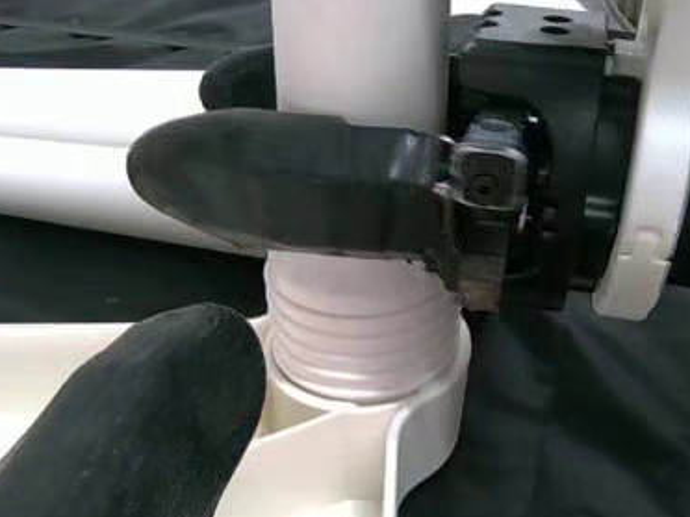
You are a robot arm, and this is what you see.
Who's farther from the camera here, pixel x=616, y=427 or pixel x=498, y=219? pixel x=616, y=427
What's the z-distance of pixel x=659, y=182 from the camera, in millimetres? about 127 mm
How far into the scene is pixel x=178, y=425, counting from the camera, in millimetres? about 75 mm
